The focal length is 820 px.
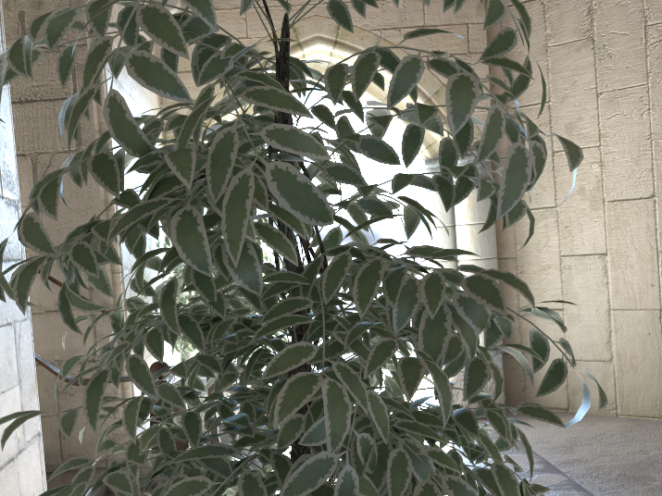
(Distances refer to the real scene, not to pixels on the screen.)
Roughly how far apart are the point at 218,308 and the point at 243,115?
0.98ft

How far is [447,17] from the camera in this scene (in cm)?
540

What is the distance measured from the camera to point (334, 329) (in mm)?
838

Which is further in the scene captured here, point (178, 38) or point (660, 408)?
point (660, 408)

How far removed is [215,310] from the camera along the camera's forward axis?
848 millimetres

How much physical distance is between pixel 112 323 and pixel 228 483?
30 centimetres

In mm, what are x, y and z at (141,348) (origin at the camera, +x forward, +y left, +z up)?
(1114, 260, -138)

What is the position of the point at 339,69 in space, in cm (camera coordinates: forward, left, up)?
(89, -1, 19)

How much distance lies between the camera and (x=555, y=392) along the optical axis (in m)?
5.44

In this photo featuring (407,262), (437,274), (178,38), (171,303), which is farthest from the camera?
(407,262)

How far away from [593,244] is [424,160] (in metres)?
1.21

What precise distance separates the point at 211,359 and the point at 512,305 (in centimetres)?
491

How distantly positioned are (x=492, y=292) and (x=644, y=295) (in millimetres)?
4678

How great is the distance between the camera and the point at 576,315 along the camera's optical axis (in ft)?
17.5

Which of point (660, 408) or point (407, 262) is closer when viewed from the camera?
point (407, 262)

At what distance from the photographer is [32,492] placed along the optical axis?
5.84ft

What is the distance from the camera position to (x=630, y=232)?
509 cm

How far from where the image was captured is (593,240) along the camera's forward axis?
5239 mm

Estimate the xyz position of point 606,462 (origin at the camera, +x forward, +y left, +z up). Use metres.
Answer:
(4.19, -1.42, -1.10)

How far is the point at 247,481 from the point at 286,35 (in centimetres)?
50

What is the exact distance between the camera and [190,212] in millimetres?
714

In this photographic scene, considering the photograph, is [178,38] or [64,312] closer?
[178,38]

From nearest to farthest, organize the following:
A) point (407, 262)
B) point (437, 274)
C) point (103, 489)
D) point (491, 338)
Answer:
point (437, 274), point (491, 338), point (407, 262), point (103, 489)
